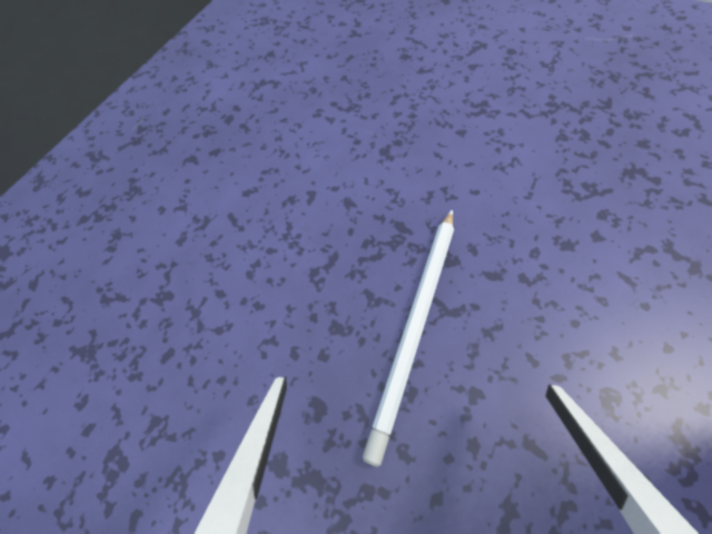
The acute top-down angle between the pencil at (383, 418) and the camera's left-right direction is 69°.
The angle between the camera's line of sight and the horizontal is 62°.
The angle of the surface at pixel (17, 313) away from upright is 90°.
